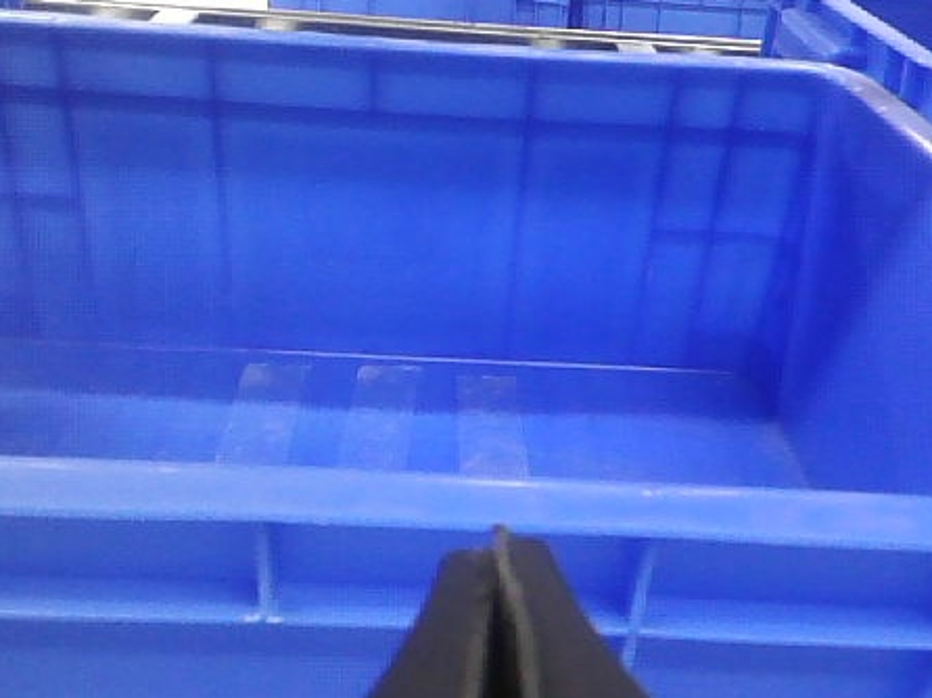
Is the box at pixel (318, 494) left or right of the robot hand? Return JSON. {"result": "left"}
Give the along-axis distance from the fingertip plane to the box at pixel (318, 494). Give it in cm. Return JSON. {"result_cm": 5.8}
